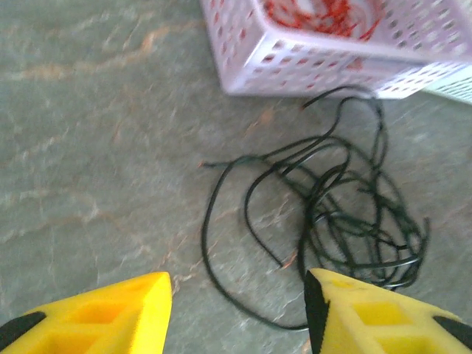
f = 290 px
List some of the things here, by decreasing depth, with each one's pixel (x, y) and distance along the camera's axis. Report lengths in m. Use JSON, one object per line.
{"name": "white plastic basket", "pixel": [457, 86], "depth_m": 0.340}
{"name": "red wire bundle", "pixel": [338, 18], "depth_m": 0.328}
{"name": "white plastic basket", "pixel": [417, 43], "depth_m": 0.321}
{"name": "black cable", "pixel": [388, 252], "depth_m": 0.261}

